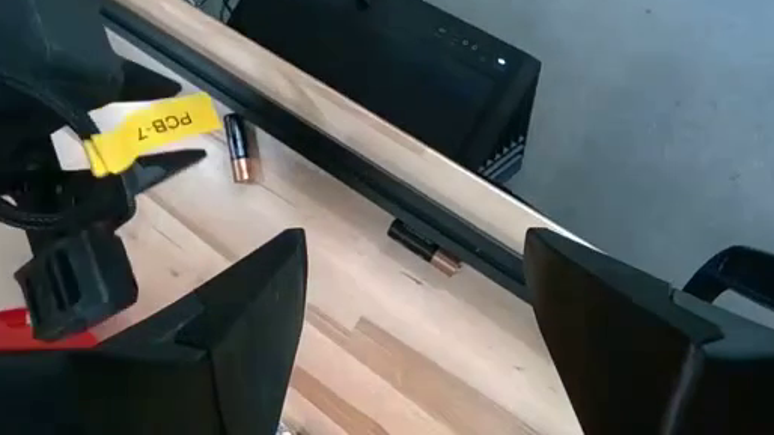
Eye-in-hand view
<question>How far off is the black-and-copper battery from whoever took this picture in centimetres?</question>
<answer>Approximately 34.1 cm</answer>
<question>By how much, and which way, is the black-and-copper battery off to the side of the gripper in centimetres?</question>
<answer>Left by 10.8 cm</answer>
